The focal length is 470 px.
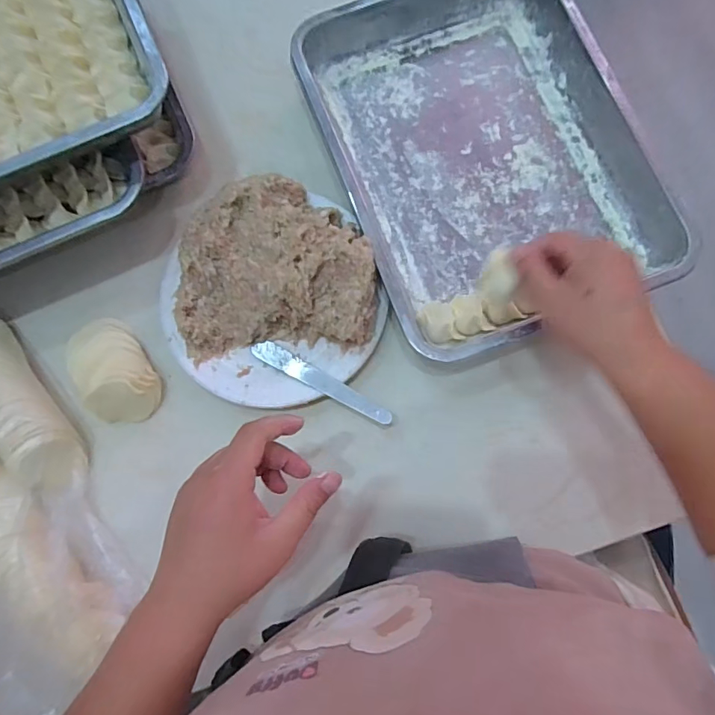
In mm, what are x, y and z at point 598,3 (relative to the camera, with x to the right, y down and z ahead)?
(777, -1135, 1603)

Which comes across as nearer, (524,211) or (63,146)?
(63,146)

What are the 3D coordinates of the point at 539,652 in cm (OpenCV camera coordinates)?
(7.0, 11.4, 17.7)

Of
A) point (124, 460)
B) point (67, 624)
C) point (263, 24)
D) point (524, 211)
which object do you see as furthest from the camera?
point (263, 24)

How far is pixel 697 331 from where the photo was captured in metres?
1.304

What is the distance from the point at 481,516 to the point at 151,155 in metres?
0.496

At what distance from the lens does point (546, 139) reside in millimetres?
524

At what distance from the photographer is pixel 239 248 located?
0.460 m

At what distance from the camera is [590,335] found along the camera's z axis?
316 millimetres

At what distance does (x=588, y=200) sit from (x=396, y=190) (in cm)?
20.0

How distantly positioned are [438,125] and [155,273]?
0.341 meters

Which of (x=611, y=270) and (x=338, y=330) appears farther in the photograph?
(x=338, y=330)

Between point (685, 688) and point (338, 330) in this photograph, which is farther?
point (338, 330)

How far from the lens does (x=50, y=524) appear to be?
403 mm

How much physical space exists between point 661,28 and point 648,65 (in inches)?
6.02

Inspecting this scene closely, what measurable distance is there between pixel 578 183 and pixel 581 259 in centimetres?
23.3

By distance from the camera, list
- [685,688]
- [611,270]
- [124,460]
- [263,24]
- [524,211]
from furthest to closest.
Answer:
[263,24]
[524,211]
[124,460]
[611,270]
[685,688]

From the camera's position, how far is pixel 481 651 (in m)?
0.184

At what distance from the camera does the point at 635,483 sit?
1.437 ft

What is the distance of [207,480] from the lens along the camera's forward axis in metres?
0.278

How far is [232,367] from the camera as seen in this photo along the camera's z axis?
0.469 metres

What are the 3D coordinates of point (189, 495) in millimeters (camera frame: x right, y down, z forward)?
(-104, 86, 286)

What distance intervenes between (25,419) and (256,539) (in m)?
0.297
